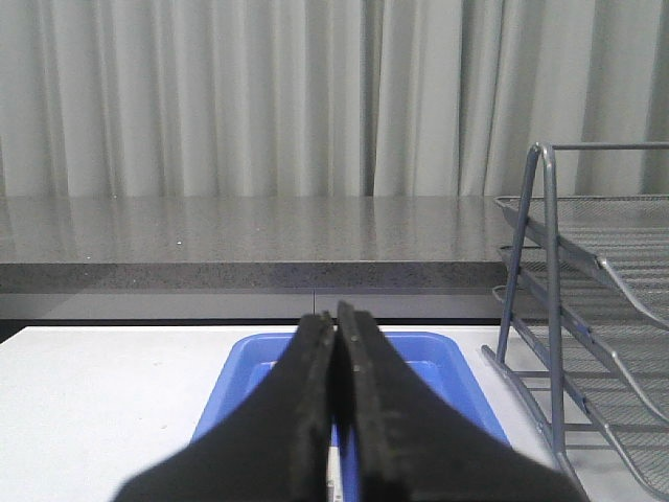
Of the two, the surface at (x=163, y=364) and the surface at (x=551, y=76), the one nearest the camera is the surface at (x=163, y=364).
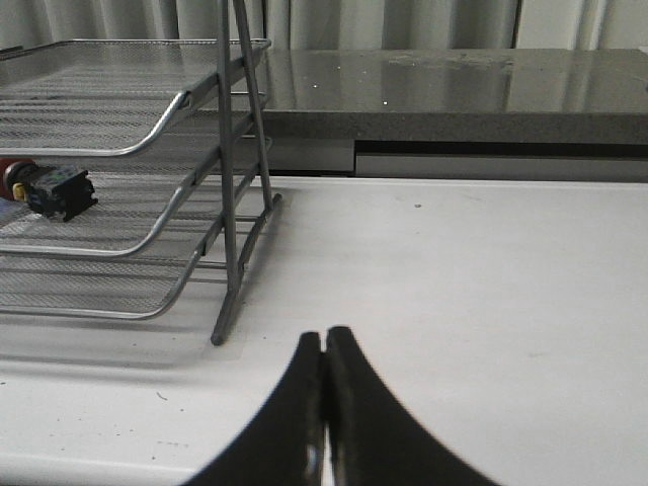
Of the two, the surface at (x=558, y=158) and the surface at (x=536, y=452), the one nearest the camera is the surface at (x=536, y=452).
